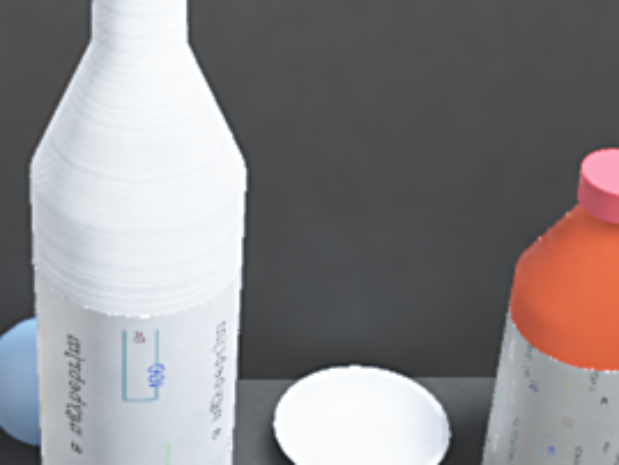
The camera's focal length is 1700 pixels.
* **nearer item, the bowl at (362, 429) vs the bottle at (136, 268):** bottle
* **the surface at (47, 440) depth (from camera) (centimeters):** 65.8
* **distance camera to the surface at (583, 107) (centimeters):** 72.0
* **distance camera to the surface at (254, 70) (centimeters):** 69.4
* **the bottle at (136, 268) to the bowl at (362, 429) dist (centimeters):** 21.8
